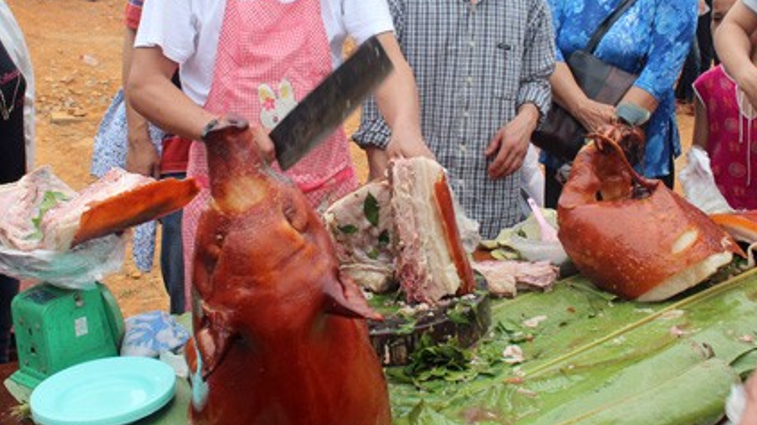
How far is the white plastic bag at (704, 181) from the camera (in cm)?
303.7
